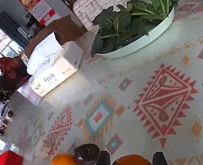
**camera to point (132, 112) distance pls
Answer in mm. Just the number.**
186

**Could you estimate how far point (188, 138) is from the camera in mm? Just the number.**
120

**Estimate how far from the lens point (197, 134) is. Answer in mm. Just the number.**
117

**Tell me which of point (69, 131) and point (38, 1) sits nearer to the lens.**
point (69, 131)

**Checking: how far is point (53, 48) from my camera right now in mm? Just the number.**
400

